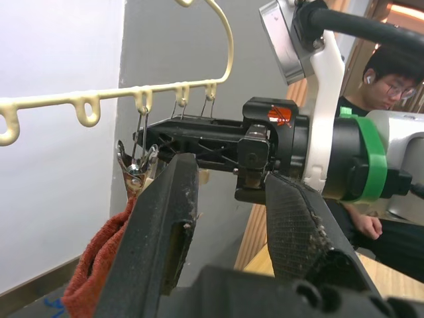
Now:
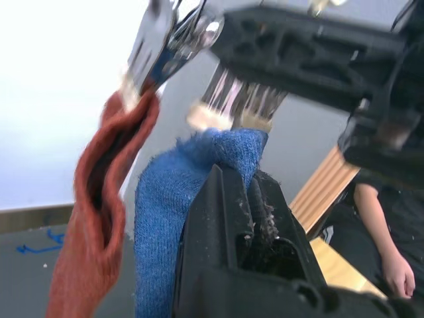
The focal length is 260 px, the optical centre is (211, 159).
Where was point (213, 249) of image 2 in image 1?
on the gripper
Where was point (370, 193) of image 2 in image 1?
hidden
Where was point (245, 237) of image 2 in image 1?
on the gripper
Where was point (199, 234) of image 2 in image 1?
on the gripper
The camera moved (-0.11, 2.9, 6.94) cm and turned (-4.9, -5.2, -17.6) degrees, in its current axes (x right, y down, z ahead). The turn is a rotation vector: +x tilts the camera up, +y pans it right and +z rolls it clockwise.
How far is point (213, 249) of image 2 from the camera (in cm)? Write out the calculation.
Same point in image 1: it moves with the camera, so can't triangulate
Estimated depth ≈ 5.7 cm
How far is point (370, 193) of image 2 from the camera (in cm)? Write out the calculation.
Same point in image 1: hidden, so can't triangulate
Estimated depth ≈ 90.8 cm
